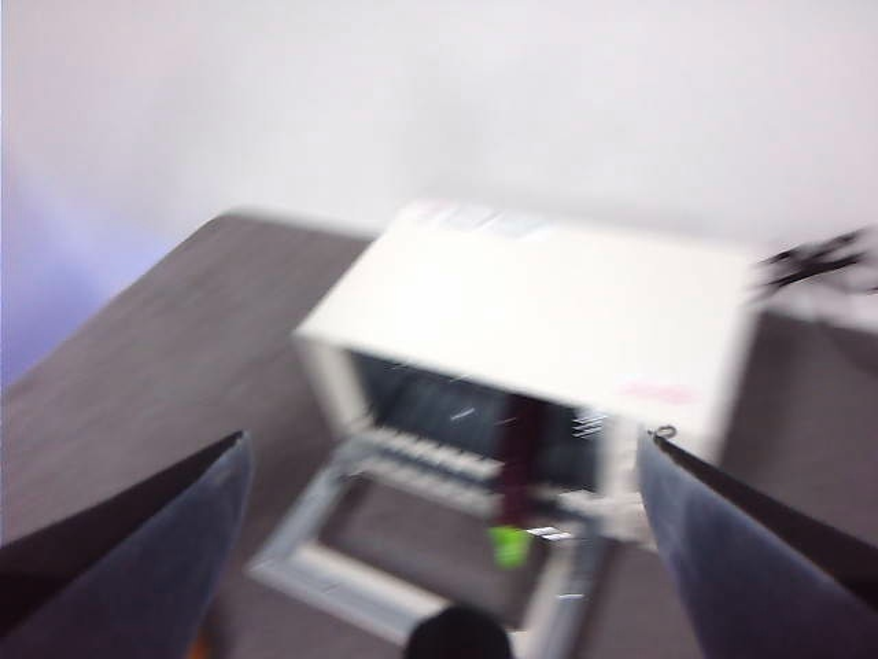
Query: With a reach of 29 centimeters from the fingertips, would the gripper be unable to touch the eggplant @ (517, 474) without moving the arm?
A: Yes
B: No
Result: A
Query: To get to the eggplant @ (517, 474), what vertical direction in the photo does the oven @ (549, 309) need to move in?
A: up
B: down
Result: B
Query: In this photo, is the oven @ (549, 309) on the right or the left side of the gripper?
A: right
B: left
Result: A
